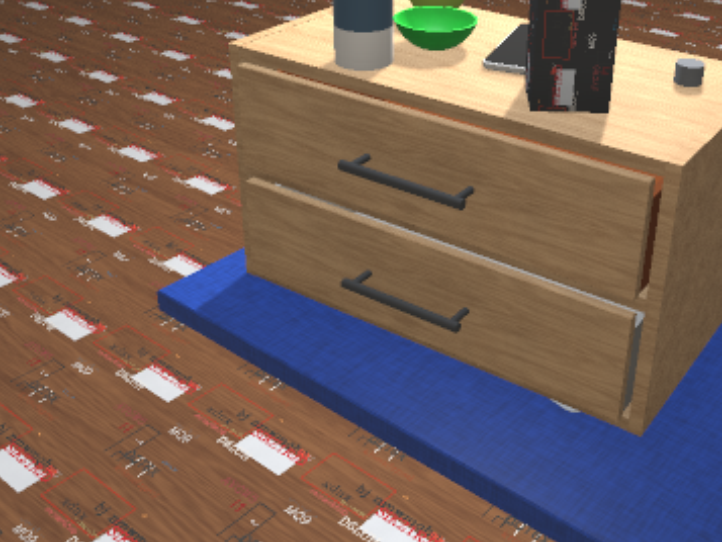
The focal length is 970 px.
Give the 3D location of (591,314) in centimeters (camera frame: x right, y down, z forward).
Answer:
(21.0, 4.0, 87.7)

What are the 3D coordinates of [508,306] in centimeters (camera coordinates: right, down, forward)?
(14.3, 3.4, 93.6)

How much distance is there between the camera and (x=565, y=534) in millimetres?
840

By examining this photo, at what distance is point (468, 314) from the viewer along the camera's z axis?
97.4 centimetres

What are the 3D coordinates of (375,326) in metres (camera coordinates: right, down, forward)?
(0.016, 0.061, 1.085)

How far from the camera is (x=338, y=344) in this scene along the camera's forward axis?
1.058 meters

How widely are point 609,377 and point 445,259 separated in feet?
0.639

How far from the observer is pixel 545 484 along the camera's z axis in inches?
34.34

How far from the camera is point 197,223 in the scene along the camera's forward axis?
2819 millimetres

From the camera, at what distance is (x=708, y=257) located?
93.3cm

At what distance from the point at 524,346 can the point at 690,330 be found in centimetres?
17.3

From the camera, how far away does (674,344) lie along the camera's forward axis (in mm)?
921

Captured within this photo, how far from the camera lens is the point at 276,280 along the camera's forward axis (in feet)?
3.737

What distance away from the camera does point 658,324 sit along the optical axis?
0.851 metres
